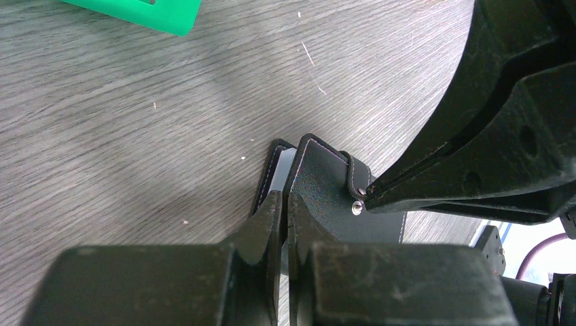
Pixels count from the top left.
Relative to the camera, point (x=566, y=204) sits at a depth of 4 inches.
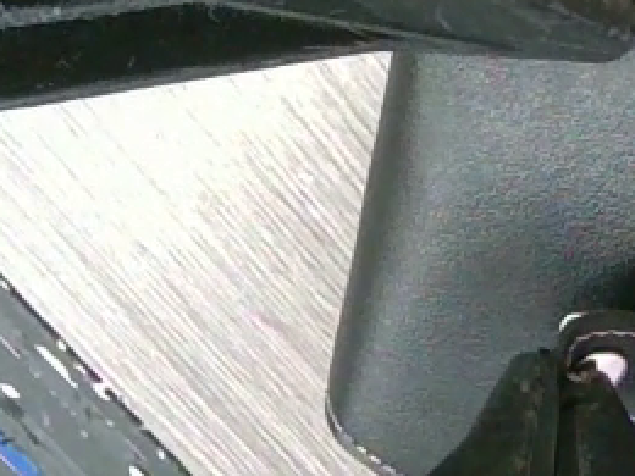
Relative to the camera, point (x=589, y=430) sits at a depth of 4 inches.
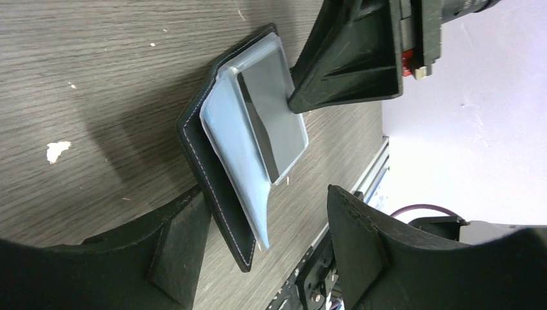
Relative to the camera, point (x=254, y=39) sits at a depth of 8 inches.
